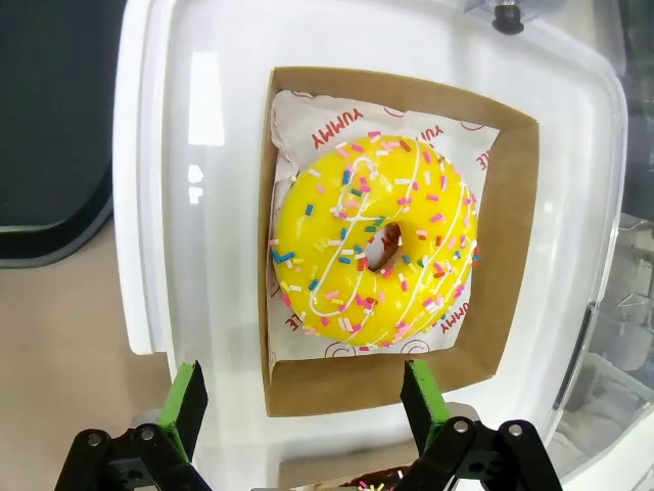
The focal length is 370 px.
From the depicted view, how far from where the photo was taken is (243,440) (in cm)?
19.0

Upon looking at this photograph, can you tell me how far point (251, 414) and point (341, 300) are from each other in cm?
9.5

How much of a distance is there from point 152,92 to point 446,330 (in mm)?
186

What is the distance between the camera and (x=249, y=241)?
16.2 centimetres

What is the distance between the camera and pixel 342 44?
150mm

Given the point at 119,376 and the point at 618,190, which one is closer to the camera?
the point at 119,376

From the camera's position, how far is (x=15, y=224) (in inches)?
5.14

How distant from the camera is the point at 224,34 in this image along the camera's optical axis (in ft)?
0.423

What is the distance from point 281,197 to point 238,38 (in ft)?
0.231

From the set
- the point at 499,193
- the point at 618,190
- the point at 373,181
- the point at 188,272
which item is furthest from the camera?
the point at 618,190

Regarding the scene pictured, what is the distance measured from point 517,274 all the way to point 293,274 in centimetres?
11.8

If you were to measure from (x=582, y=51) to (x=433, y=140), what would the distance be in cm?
13.3

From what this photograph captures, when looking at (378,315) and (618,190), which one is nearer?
(378,315)

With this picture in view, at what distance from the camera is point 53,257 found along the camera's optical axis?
13.0cm

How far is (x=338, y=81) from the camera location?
13.3 cm

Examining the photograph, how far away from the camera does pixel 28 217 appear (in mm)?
132

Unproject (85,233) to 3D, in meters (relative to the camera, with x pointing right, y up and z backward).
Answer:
(-0.102, 0.008, -0.132)

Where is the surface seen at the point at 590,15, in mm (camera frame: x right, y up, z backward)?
(202, 183, -188)

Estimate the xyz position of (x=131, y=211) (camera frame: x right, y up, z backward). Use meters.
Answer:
(-0.073, 0.016, -0.124)

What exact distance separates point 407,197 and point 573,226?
175 mm

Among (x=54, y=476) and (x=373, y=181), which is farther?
(x=54, y=476)

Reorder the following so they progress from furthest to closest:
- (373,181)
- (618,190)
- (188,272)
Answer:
(618,190) > (188,272) > (373,181)

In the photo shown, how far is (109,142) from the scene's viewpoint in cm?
13.7
